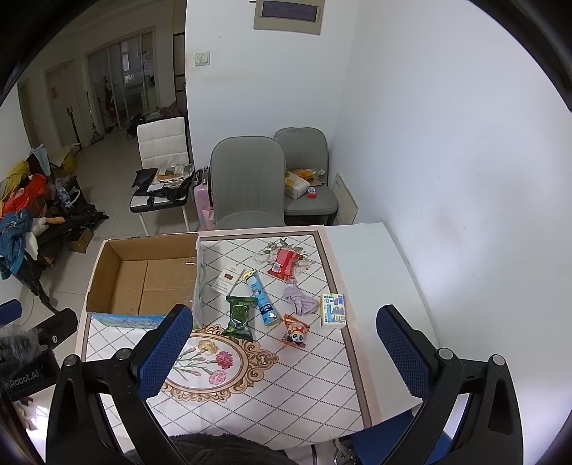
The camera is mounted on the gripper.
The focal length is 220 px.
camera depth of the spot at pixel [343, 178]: 129 cm
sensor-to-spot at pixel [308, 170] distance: 145 cm
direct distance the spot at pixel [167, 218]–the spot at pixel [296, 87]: 145 cm
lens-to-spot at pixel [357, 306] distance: 61 cm
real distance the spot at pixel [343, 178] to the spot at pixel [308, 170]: 27 cm
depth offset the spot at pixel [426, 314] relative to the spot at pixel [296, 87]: -50 cm
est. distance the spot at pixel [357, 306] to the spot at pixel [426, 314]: 27 cm
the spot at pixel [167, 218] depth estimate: 172 cm
